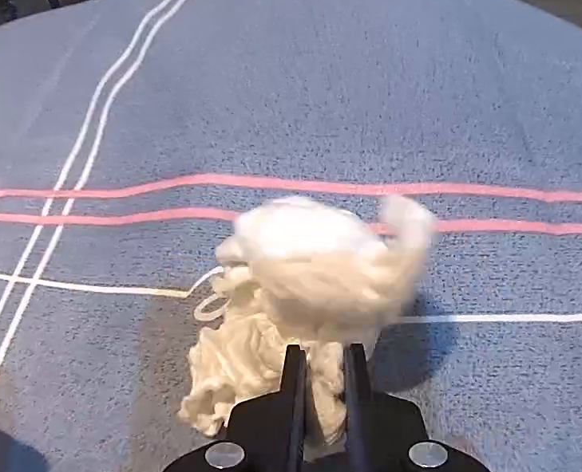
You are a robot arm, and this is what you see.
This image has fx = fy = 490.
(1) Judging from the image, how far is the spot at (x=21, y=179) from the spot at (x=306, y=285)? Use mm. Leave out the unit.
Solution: 174
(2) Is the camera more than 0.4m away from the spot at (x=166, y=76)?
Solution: No.
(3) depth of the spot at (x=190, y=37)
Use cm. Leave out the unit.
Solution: 26.3
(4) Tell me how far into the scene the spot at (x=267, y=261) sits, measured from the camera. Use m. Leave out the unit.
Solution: 0.128
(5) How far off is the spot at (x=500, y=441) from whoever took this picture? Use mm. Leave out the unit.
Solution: 123
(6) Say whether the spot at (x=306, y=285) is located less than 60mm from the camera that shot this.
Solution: No.
